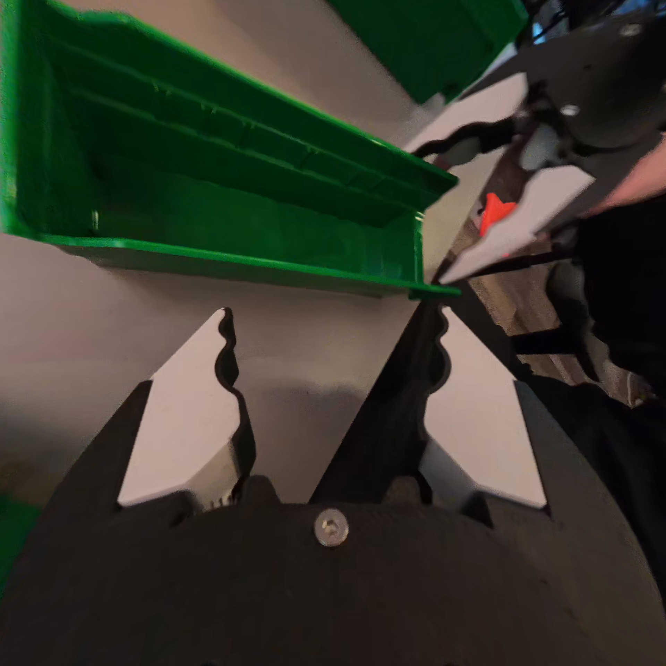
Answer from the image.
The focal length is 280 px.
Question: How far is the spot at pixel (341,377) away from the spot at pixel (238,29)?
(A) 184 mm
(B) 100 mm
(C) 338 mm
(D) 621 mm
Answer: C

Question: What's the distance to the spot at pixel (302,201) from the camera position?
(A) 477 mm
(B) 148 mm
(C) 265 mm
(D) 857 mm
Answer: C

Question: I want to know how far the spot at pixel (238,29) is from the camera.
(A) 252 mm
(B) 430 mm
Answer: A

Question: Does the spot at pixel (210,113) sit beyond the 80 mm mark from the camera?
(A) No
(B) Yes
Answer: B

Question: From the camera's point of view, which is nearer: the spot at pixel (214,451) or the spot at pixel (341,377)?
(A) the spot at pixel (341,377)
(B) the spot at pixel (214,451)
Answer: B

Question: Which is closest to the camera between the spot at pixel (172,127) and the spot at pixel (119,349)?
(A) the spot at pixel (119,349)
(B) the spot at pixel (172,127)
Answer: B

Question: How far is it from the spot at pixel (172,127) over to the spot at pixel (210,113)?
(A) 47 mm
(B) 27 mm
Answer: B

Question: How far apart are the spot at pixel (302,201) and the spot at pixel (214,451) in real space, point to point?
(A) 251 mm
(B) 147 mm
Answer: A

